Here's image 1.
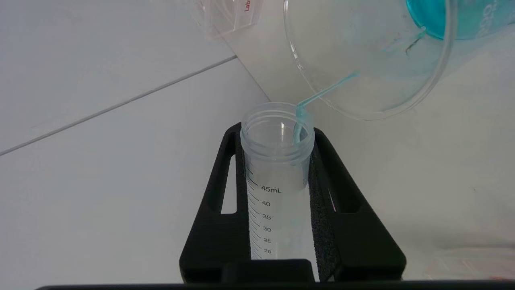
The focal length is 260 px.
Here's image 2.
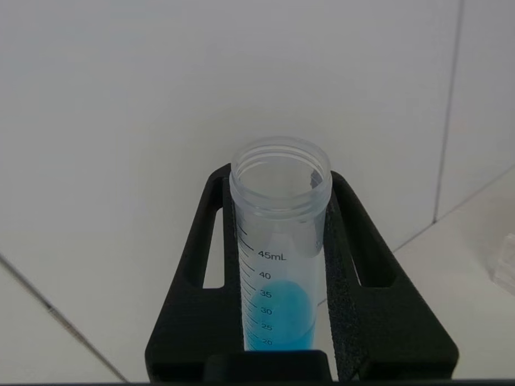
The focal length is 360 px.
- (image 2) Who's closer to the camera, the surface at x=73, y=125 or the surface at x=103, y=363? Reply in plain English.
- Looks like the surface at x=73, y=125.
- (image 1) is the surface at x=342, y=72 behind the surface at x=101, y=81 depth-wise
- Nope
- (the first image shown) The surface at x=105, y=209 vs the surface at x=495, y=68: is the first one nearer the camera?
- Nope
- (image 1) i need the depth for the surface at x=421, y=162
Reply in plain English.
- The depth is 9.5 in.
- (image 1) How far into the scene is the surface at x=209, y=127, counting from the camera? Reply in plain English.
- About 15.0 in from the camera.
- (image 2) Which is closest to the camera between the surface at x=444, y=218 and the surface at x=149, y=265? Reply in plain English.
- The surface at x=149, y=265 sits closer.
